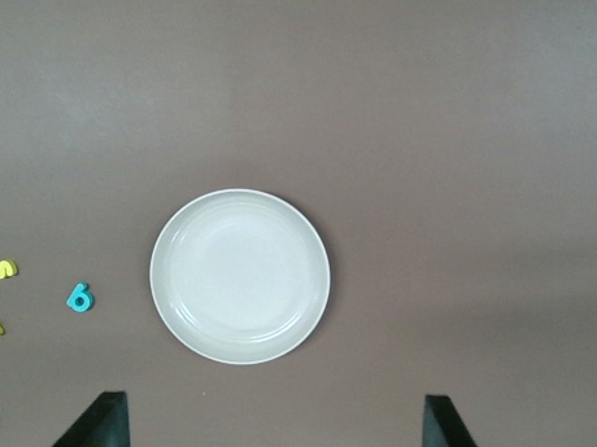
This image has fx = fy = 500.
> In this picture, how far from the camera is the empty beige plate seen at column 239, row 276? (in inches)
22.6
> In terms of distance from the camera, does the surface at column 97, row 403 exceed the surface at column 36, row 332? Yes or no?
No
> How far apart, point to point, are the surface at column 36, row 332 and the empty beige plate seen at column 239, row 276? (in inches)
10.1
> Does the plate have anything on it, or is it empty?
It is empty
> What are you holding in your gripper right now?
Nothing
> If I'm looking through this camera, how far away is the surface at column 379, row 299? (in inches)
22.5
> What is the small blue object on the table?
It is a blue number 6, though it could be read as a 9 from the other side.
